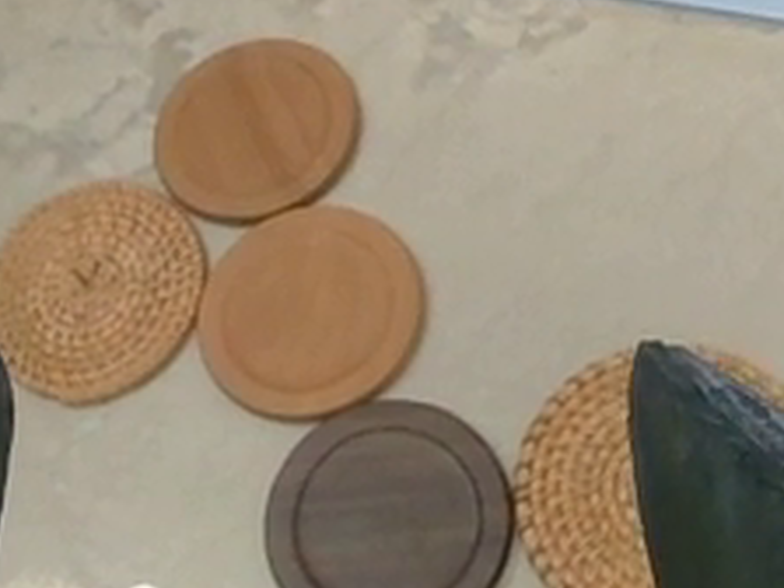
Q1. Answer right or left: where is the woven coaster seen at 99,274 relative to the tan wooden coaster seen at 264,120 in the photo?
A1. left

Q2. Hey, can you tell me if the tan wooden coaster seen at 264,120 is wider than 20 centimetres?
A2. no

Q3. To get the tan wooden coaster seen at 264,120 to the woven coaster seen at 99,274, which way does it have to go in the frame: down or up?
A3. down

